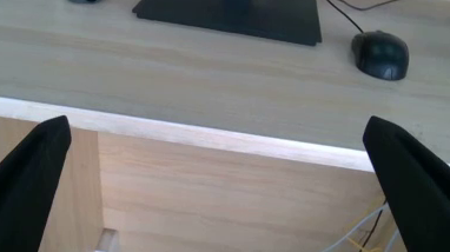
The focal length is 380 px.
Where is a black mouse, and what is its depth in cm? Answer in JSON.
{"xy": [378, 47], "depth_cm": 37.4}
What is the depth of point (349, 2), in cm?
55.3
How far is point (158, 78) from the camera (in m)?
0.318
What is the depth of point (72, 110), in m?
0.271
